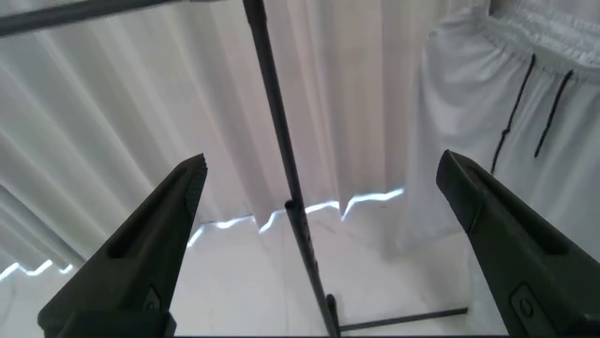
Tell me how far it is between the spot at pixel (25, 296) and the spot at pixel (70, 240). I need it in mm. I get 343 mm.
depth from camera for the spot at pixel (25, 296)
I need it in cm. Close to 147.7 cm.
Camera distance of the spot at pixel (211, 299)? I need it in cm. Depth: 126.1 cm.
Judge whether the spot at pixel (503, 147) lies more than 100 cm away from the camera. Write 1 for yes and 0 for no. 0
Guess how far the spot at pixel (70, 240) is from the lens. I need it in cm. About 147.9 cm.
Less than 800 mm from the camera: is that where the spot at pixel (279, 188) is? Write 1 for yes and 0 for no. 0
